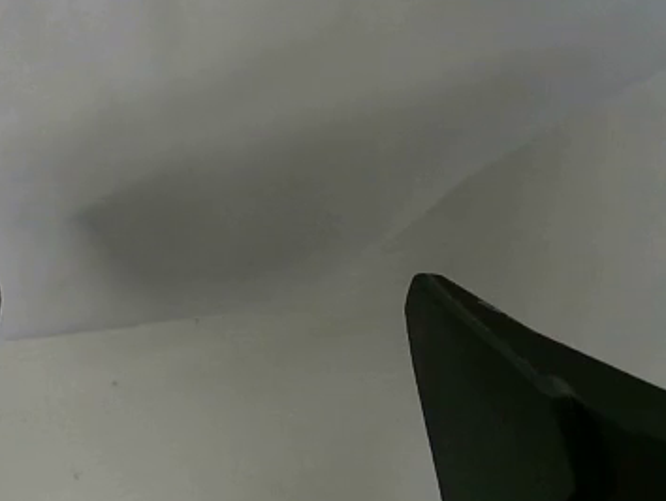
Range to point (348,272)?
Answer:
23.9 cm
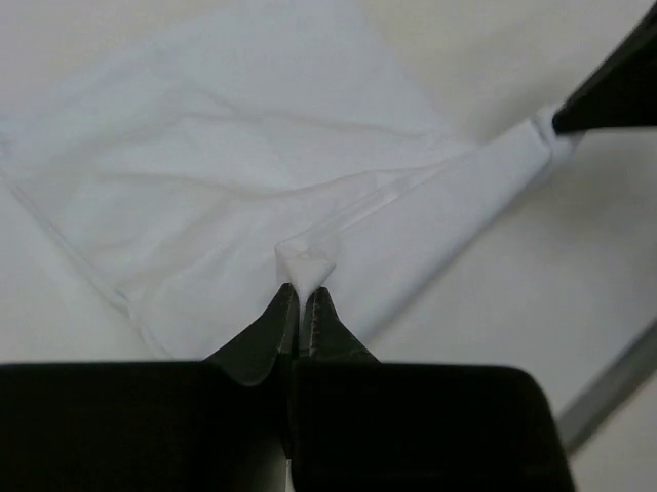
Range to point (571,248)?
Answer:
37.2 cm
